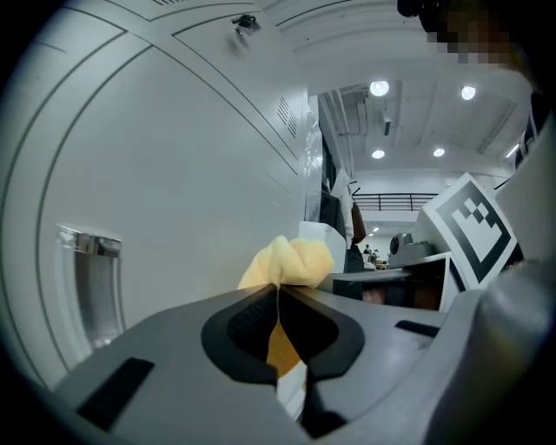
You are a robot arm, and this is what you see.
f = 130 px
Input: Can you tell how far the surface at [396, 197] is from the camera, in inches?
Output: 172.1 inches
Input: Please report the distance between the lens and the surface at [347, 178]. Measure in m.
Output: 1.069 meters
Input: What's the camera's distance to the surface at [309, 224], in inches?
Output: 9.4 inches
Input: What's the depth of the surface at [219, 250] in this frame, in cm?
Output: 11.0 centimeters
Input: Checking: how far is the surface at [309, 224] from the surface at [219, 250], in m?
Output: 0.171 meters
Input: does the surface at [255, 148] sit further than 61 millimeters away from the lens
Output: yes
